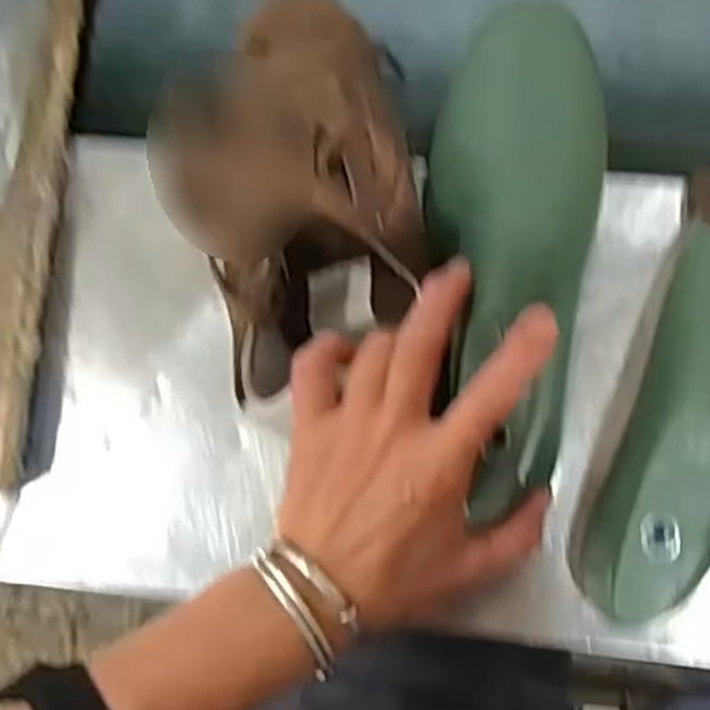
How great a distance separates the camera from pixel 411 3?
0.500m

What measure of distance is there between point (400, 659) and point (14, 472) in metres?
0.225

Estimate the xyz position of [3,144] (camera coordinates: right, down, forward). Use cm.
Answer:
(-16.4, -9.9, 47.0)

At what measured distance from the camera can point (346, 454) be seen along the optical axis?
35.1cm

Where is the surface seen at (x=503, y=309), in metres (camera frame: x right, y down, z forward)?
(0.064, -0.018, 0.352)

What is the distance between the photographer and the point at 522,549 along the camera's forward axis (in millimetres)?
359

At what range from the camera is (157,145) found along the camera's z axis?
1.540 ft

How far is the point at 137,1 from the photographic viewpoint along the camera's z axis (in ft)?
1.782

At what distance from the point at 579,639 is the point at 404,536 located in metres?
0.127

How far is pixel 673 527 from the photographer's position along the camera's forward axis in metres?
0.317

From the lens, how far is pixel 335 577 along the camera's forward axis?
336mm

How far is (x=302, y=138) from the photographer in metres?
0.418

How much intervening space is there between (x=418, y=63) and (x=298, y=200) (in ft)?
0.449

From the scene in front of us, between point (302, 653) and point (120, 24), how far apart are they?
1.251 feet

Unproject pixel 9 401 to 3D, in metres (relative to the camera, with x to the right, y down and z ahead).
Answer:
(-0.173, 0.028, 0.482)

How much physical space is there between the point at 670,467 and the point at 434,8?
30.5 cm

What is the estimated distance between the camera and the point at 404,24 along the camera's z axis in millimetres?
498
